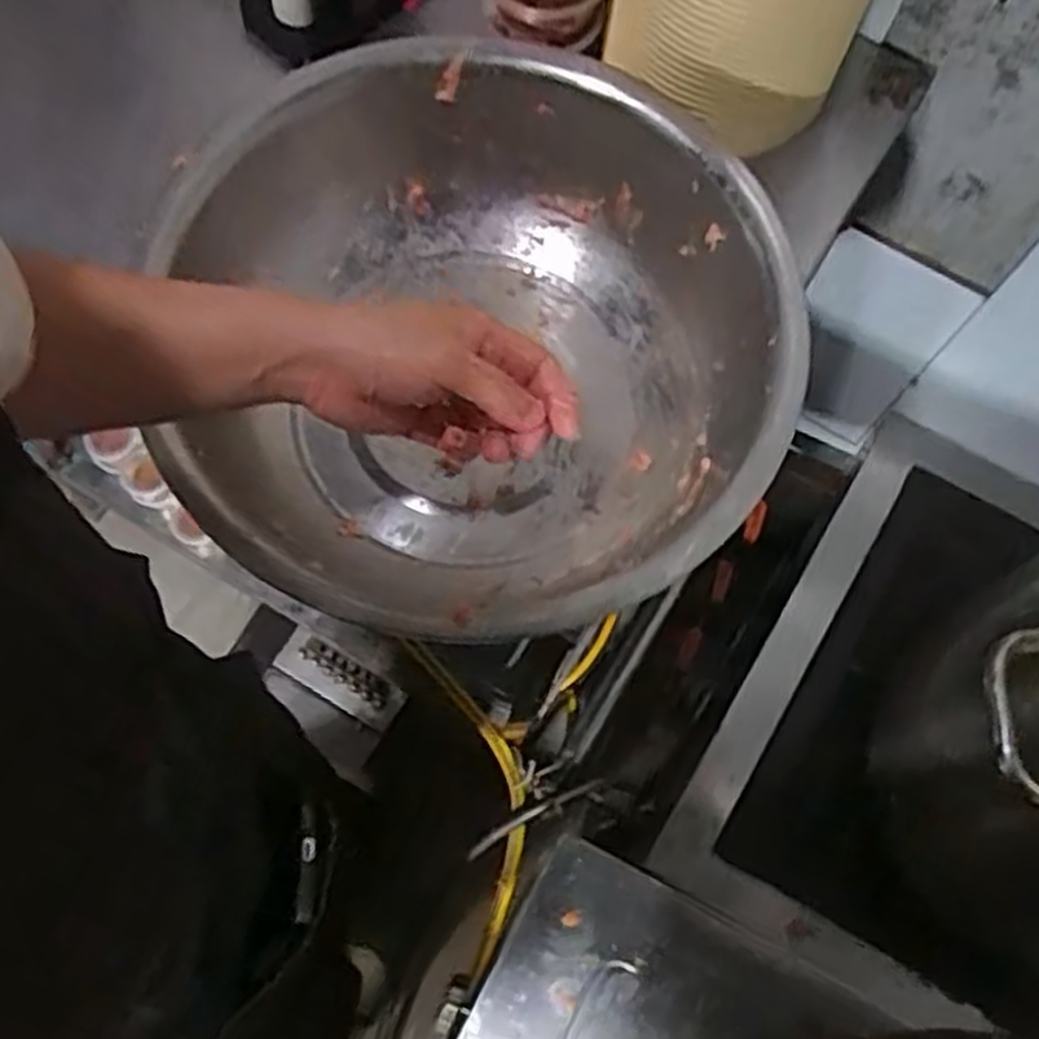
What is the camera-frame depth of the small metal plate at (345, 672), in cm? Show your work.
Edges: (289, 638), (401, 707)
Physical size across the view: about 18.4 cm
Size in pixels = sqrt((401 - 289)^2 + (707 - 638)^2) = 132 px
Focal length: about 950 px
Distance = focal length * physical size / size in pixels = 950 * 18.4 / 132 = 132.4 cm
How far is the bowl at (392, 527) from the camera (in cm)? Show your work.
Edges: (149, 268), (797, 268)
Physical size across the view: about 40.5 cm
Size in pixels = 797 - 149 = 648 px
Distance = focal length * physical size / size in pixels = 950 * 40.5 / 648 = 59.4 cm
